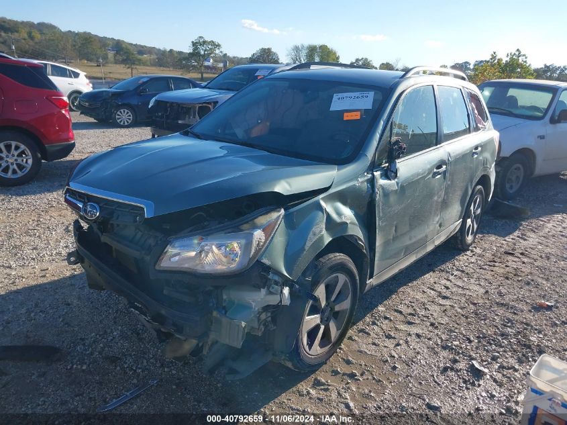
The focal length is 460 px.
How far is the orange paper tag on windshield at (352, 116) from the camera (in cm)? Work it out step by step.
Edge pixels: (343, 116), (361, 115)
Real size ≈ 13.9 cm
Size in the image = sqrt((361 - 343)^2 + (116 - 115)^2) = 18 px
Depth = focal length * real size / size in the image = 460 * 13.9 / 18 = 355.2 cm
